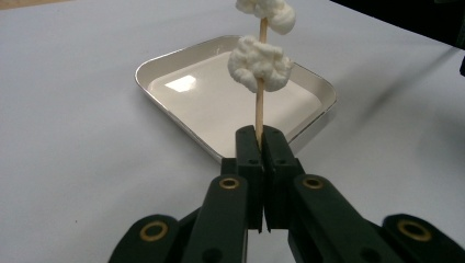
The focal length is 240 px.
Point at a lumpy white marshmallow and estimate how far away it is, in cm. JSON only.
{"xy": [259, 61], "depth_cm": 10.6}
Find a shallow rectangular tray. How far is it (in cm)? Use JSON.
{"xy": [184, 79], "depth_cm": 23.7}
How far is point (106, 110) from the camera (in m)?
0.198
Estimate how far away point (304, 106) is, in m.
0.231
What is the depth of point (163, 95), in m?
0.217
